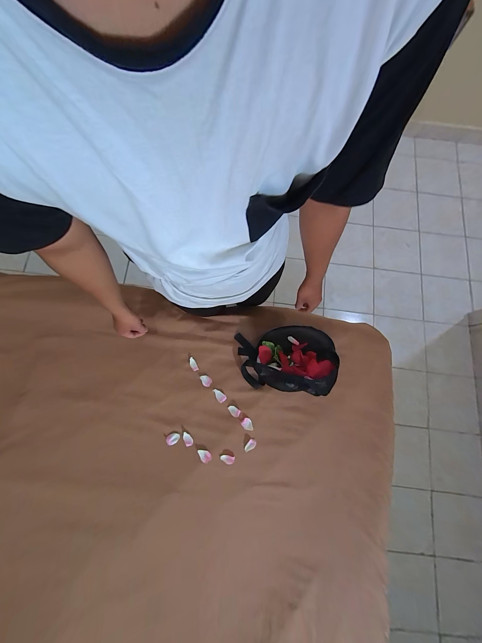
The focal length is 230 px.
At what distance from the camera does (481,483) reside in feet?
3.841

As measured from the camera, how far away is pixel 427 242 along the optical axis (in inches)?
59.98

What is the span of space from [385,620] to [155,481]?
2.317 feet

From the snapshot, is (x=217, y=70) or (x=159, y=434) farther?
(x=159, y=434)

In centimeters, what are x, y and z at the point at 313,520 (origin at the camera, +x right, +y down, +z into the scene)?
(20.2, 55.5, 65.0)

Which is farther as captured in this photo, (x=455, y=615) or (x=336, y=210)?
(x=455, y=615)

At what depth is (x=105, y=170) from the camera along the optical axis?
0.189 meters

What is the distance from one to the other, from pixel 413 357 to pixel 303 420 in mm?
998

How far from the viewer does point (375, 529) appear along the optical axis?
659mm

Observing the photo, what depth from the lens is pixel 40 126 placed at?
0.156 m

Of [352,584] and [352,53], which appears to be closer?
[352,53]

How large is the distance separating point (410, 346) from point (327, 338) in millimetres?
910

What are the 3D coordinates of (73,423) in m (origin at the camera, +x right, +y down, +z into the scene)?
(-0.490, 0.296, 0.680)

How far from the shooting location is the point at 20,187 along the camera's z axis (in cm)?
19.5

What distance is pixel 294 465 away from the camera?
68.5cm

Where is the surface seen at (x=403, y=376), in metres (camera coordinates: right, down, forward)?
(0.918, 0.313, 1.318)

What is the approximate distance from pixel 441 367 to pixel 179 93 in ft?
5.885

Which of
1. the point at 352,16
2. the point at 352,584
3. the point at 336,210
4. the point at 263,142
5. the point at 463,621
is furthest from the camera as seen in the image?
the point at 463,621

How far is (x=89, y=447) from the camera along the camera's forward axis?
634 millimetres

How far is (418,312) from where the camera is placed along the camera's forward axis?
1.393 meters

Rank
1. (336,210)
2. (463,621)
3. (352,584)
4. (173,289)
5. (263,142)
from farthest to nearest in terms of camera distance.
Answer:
(463,621) → (352,584) → (173,289) → (336,210) → (263,142)

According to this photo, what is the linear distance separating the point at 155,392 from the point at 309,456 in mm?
497

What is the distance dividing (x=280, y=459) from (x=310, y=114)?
0.768 meters
